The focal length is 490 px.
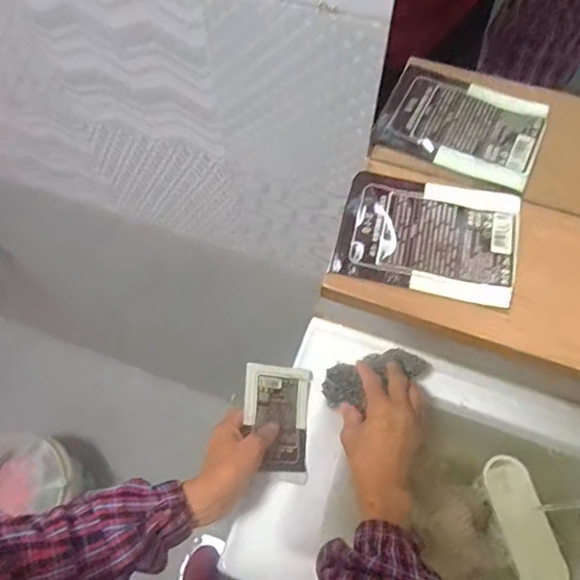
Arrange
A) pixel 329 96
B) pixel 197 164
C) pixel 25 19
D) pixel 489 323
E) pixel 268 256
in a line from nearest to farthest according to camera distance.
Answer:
pixel 489 323 → pixel 329 96 → pixel 25 19 → pixel 197 164 → pixel 268 256

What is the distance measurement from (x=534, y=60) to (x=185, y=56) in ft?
1.319

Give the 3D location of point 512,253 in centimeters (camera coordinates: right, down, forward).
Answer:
(13.3, -2.2, 29.3)

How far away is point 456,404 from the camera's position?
58.5 centimetres

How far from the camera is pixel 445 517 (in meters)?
0.556

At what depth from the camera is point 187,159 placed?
0.439 meters

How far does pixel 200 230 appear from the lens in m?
0.546

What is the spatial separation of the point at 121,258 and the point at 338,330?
1.006m

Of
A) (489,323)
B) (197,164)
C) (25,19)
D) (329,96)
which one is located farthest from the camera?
(197,164)

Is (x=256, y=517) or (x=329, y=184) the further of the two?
(x=256, y=517)

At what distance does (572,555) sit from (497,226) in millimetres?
450

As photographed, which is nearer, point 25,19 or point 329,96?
point 329,96

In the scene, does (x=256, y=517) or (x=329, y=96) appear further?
(x=256, y=517)

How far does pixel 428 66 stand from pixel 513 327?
0.212m

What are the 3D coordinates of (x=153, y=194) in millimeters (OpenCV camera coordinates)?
(-142, -100, 508)

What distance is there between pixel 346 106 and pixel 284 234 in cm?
17.9

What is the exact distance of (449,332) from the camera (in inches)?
11.22

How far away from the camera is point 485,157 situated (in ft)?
1.073

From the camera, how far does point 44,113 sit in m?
0.455

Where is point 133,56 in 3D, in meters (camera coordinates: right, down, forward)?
(-0.114, -0.171, 0.356)

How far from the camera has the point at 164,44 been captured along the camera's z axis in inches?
13.31

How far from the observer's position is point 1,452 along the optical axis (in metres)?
1.111

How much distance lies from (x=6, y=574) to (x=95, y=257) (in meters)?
1.183
